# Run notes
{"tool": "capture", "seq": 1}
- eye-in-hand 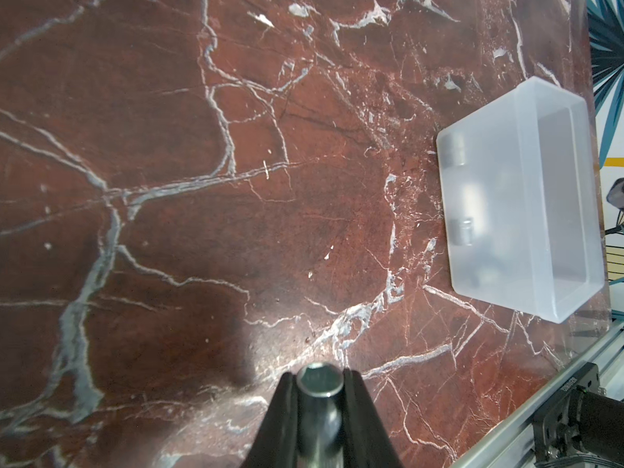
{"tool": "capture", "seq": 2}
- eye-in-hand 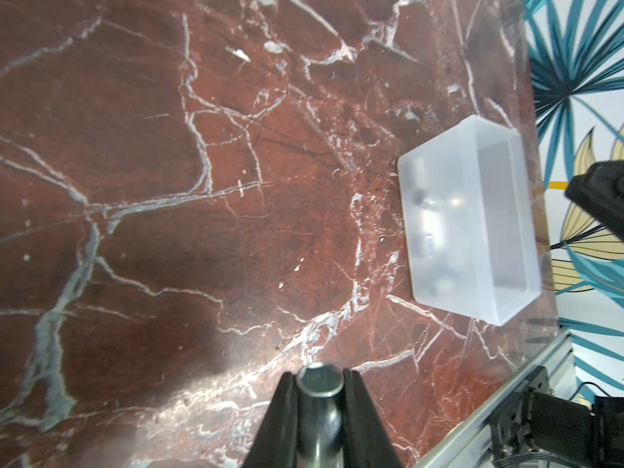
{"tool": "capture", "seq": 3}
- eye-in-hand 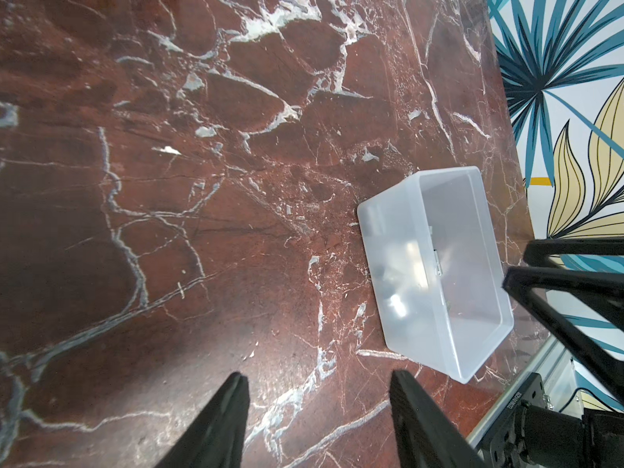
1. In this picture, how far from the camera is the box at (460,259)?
0.269 m
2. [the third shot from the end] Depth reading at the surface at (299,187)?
0.154 m
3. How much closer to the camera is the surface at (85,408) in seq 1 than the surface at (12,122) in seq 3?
0.023 m
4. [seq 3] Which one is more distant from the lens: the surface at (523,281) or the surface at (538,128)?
the surface at (538,128)
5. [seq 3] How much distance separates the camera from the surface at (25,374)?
0.118 m
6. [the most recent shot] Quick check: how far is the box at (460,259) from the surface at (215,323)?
0.240 m
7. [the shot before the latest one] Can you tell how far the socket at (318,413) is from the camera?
0.074 m
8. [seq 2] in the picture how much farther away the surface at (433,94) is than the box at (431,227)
0.080 m
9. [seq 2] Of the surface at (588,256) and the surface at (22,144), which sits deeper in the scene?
the surface at (588,256)
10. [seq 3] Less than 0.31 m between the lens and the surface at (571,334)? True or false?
true
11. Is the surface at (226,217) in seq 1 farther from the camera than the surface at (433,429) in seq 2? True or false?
false
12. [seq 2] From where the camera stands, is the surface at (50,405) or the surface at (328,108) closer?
the surface at (50,405)
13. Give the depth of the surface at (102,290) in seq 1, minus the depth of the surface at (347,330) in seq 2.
-0.089 m
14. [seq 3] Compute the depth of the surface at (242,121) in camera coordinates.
0.193 m
